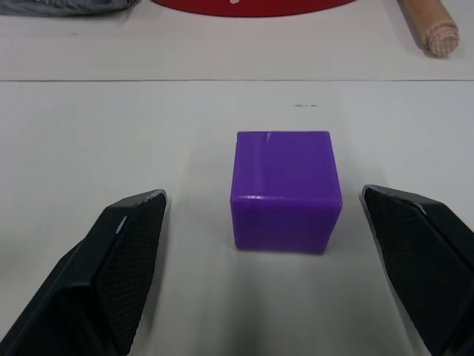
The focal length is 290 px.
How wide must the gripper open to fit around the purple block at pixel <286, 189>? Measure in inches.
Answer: That'd be about 1.2 inches.
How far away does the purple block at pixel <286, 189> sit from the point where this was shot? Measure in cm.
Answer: 8.0 centimeters, roughly.
